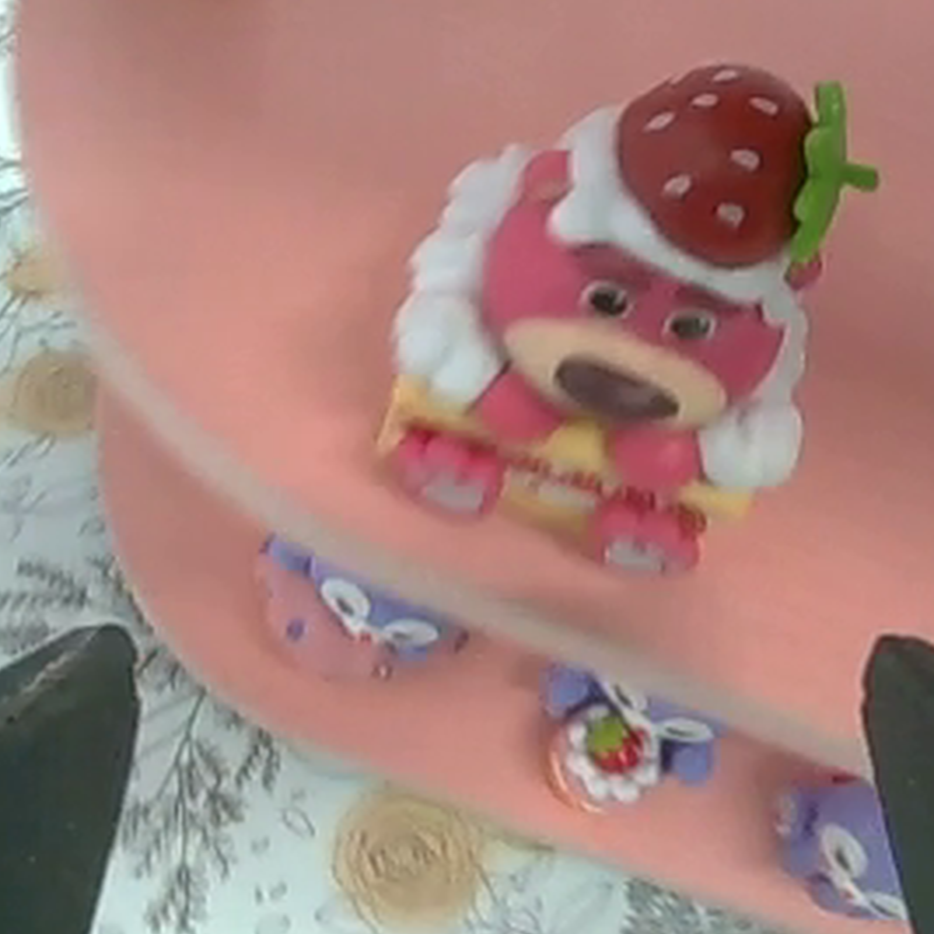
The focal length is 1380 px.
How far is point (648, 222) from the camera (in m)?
0.143
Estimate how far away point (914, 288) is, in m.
0.218
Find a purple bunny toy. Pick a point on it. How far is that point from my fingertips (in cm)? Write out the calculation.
Where the fingertips would meet: pixel (498, 665), depth ≈ 14.9 cm
Purple bunny toy: pixel (837, 851), depth ≈ 32.0 cm
Forward = object depth − fingertip depth = 32.0 − 14.9 = 17.1 cm
Right of the fingertips ≈ 7.8 cm
Down from the fingertips ≈ 6.4 cm
Distance = √(forward² + right² + down²) = √(17.1² + 7.8² + 6.4²) = 19.9 cm
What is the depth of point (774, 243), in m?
0.141
